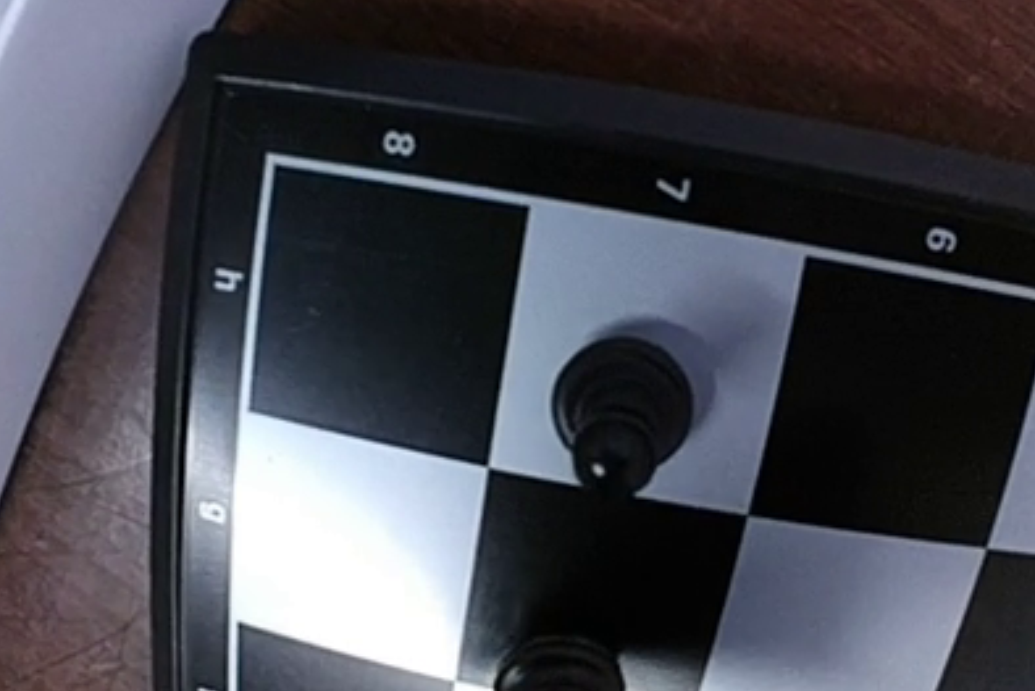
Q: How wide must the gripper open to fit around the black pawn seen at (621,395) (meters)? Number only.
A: 0.015
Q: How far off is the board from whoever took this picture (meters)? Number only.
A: 0.099
